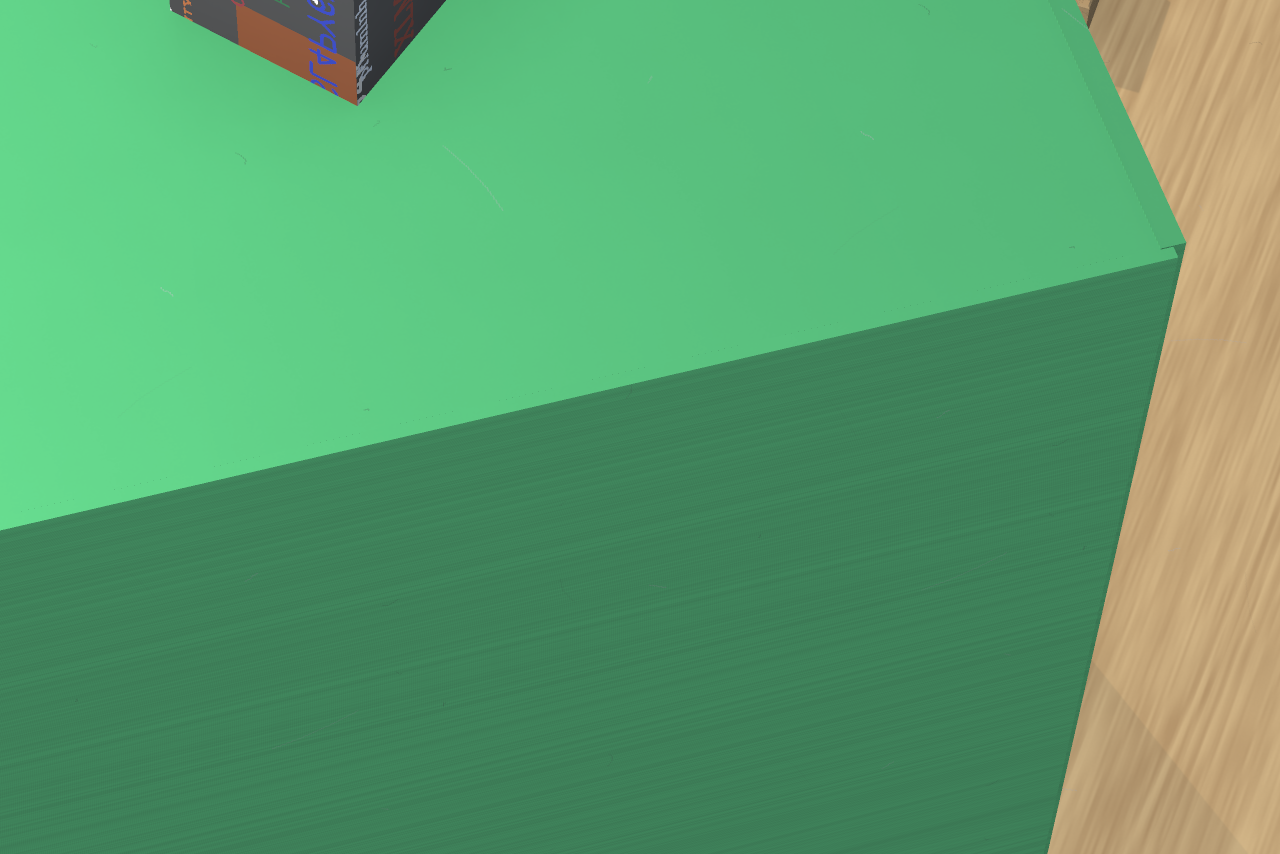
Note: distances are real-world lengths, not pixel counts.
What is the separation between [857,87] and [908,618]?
0.167 m

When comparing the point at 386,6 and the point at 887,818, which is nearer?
the point at 386,6

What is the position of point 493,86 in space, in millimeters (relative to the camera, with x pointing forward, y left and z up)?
(1134, 38, 89)

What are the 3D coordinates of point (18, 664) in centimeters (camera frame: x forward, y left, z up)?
(110.5, 15.8, -6.0)

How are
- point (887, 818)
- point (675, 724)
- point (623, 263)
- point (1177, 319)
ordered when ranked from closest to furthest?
point (623, 263) → point (675, 724) → point (887, 818) → point (1177, 319)

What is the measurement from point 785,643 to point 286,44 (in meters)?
0.225

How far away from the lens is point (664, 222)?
111.1 cm

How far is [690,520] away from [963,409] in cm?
7.7

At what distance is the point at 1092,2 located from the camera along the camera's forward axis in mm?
1774

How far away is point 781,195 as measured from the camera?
1117 mm

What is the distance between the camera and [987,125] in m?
1.132

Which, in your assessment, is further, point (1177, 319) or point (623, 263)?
point (1177, 319)

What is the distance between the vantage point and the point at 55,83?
1.130 m

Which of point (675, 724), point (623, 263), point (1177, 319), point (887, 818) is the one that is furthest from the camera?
point (1177, 319)

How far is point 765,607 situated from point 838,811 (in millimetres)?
134

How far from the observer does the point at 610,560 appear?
1149mm

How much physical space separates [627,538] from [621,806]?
0.478ft

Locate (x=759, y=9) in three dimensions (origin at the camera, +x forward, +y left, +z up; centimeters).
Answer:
(115.1, -3.2, 11.0)

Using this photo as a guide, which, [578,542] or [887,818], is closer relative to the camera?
[578,542]

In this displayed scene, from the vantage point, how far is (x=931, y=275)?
110.4 centimetres

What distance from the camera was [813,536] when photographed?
1170 millimetres

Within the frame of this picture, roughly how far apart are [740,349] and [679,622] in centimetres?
12.2

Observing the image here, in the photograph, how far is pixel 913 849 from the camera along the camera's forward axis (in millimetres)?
1344
